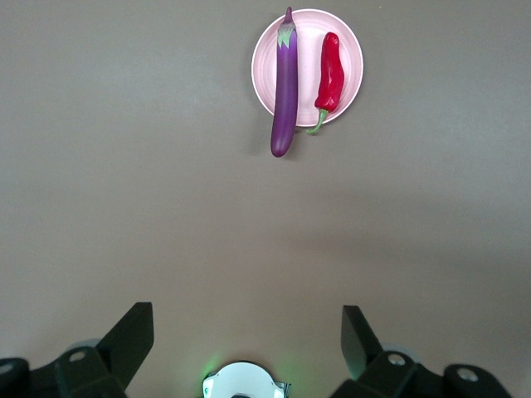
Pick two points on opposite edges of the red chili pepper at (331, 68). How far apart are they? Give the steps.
Actual span: about 14.9 cm
Edges: (322, 124), (337, 37)
Span in pixels = sqrt((337 - 322)^2 + (124 - 37)^2) = 88 px
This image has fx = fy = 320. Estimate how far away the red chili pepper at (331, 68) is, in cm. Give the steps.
Depth = focal length * actual span / span in pixels = 320 * 14.9 / 88 = 54.2 cm
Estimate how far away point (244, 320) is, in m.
0.70
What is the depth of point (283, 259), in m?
0.67
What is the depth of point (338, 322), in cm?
69.3
